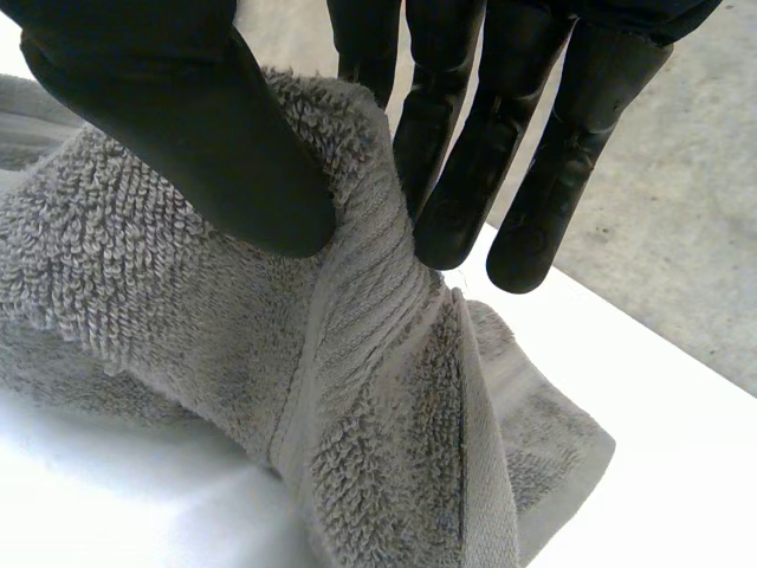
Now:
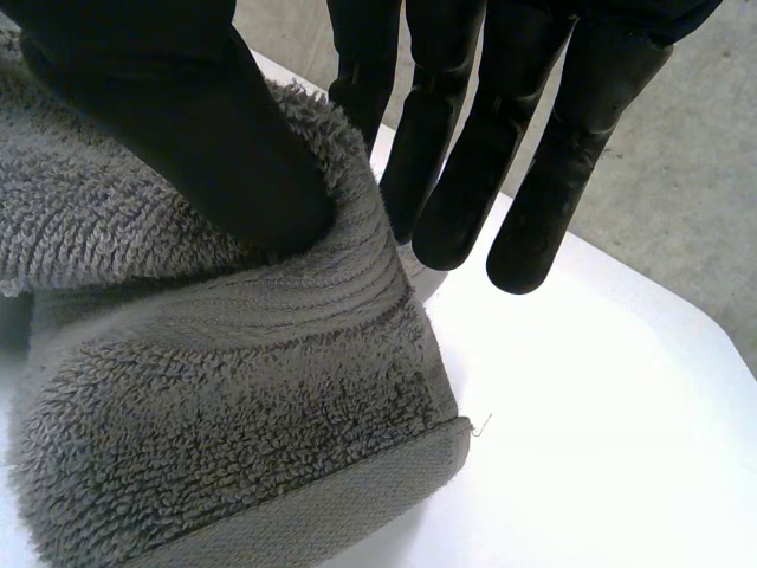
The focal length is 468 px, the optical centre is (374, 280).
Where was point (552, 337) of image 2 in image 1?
[731, 531]
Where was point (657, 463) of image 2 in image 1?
out of view
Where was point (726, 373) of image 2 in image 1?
out of view
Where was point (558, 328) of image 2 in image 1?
[736, 518]
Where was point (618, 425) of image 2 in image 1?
out of view
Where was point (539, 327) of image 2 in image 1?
[713, 514]
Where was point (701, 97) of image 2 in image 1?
out of view
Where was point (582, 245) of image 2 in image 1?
[750, 402]
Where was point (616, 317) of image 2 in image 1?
out of view
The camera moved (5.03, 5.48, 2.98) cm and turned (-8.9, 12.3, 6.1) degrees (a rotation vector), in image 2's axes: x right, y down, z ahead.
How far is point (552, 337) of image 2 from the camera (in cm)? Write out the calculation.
Match in image 1: (731, 531)
Lens distortion: small
Without the rotation = (731, 531) rotated by (8.9, -12.3, -6.1) degrees = (594, 393)
Parallax in y = 393 − 337 = 56 px
Pixels from centre = 393 − 280 = 113 px
Depth = (focal length × move down − pixels from centre × move ahead) / parallax = (468 × 5.48 − 113 × 2.98) / 56 = (2564.64 − 336.74) / 56 = 2227.9 / 56 = 39.8 cm
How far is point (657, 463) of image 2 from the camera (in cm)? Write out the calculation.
Match in image 1: out of view, so can't triangulate
Depth by eye ≈ 31.7 cm
